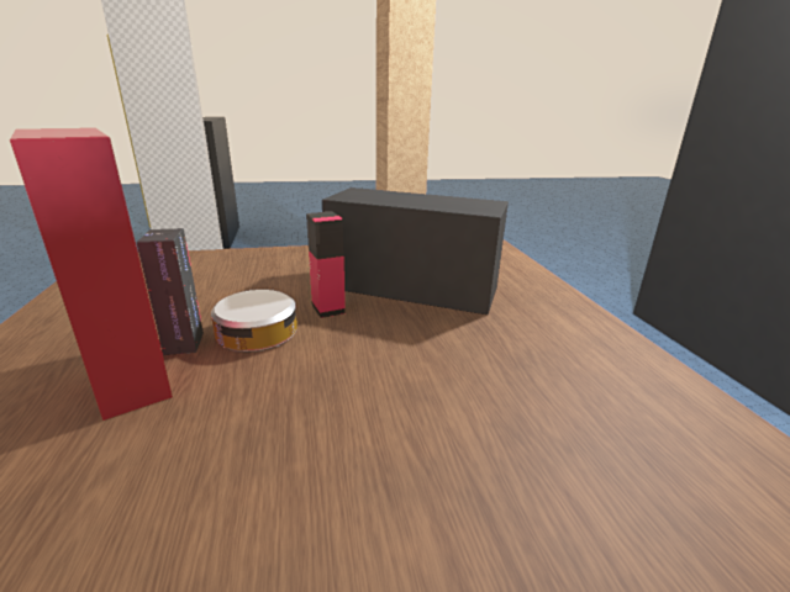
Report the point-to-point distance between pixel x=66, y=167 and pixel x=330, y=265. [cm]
about 25.5 cm
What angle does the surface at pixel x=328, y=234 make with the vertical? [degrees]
about 0°
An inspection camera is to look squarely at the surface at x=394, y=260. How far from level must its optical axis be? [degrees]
about 0°
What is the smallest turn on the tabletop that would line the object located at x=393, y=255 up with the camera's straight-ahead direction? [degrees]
about 72°
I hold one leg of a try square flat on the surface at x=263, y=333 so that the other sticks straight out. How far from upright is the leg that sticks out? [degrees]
about 90°
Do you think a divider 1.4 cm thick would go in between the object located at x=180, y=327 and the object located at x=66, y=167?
no
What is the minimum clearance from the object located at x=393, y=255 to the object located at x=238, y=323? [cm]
about 9.4 cm
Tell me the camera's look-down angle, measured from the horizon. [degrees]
about 25°
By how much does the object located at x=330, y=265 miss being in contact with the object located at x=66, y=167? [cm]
about 17.1 cm
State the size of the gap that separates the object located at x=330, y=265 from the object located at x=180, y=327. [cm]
about 12.5 cm
